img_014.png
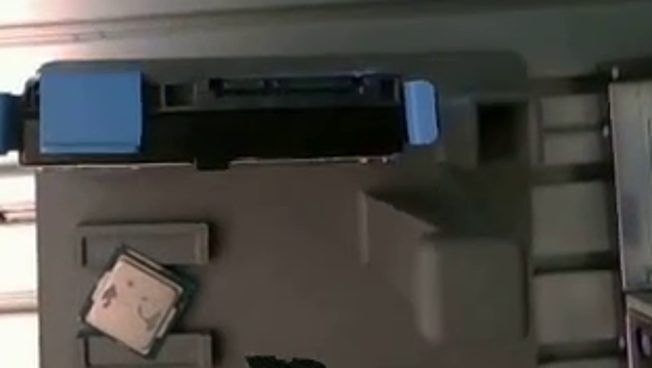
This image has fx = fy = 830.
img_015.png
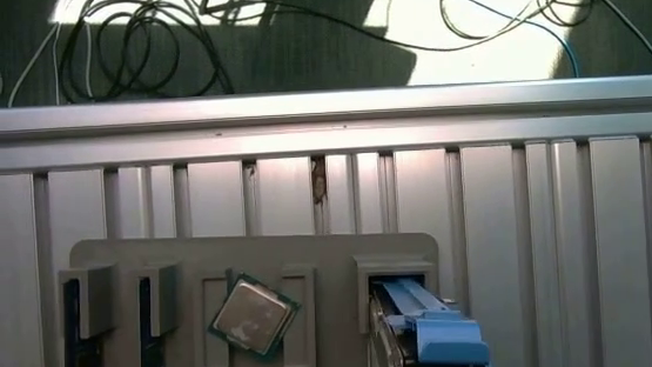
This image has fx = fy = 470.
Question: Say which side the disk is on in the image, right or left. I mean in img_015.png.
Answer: right

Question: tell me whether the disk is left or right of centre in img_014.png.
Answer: left

